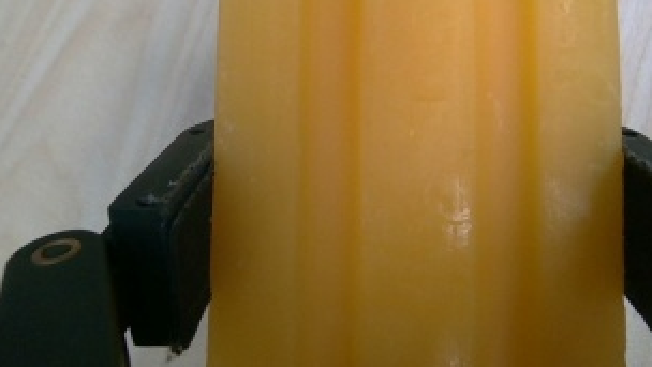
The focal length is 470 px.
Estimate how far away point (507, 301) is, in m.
0.07
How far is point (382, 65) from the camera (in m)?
0.07
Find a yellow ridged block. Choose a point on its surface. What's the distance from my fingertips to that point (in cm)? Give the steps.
Where the fingertips would meet: pixel (404, 147), depth ~ 11.4 cm
Yellow ridged block: pixel (419, 204), depth ~ 7.4 cm
Ahead = object depth - fingertip depth = 7.4 - 11.4 = -4.0 cm
Right of the fingertips ~ -0.1 cm
Down from the fingertips ~ 0.7 cm
Total distance = sqrt(ahead**2 + right**2 + down**2) = sqrt((-4.0)**2 + (-0.1)**2 + 0.7**2) = 4.1 cm
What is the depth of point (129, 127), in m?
0.15
